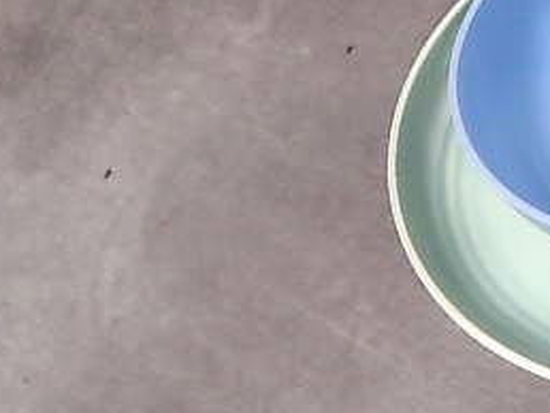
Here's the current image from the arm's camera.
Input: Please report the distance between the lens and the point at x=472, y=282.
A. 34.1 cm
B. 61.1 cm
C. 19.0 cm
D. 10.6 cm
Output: A
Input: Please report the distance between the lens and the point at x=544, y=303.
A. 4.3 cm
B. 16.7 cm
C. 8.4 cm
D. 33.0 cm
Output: D
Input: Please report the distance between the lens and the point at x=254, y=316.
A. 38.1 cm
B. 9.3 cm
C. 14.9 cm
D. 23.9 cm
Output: A
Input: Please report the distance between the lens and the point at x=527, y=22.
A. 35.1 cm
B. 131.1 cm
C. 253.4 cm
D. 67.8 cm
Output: A
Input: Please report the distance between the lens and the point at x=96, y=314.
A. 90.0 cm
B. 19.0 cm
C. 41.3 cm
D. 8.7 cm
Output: C
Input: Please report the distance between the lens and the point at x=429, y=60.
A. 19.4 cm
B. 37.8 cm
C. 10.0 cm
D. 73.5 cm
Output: B
